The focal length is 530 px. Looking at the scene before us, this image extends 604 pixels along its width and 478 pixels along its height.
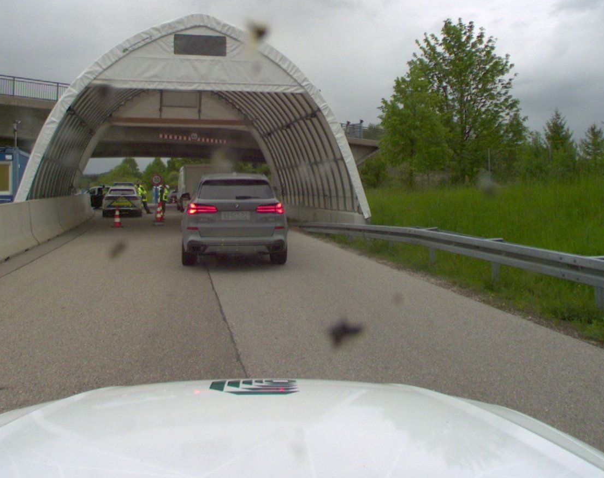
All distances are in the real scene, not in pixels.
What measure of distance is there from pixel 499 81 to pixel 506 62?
128 centimetres

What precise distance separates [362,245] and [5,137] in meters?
26.1

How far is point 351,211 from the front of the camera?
18020 mm

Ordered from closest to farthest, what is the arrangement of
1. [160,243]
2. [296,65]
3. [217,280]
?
[217,280], [160,243], [296,65]

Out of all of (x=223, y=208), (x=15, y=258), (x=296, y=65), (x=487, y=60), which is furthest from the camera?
(x=487, y=60)

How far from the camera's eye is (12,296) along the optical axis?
698 centimetres

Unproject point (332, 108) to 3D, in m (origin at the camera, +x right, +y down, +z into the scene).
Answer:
(0.89, -4.15, 16.84)

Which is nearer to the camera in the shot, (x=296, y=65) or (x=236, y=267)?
(x=236, y=267)

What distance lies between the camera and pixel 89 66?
14.5 meters

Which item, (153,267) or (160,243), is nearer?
(153,267)

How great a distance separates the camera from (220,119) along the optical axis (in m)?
25.7

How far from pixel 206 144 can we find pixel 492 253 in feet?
111

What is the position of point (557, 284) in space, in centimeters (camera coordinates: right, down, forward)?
(353, 58, 800)

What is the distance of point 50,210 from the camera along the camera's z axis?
49.9ft

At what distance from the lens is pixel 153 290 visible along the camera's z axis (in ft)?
24.7

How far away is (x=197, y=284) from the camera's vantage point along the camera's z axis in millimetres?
7964

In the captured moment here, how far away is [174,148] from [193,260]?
3512cm

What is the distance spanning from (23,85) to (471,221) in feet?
87.0

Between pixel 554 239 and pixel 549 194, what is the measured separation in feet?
6.77

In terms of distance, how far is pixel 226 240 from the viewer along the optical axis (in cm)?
913

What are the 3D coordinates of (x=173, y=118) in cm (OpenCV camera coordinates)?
(-637, -582, 2499)

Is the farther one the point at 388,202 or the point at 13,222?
the point at 388,202

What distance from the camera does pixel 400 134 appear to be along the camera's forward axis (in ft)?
88.1
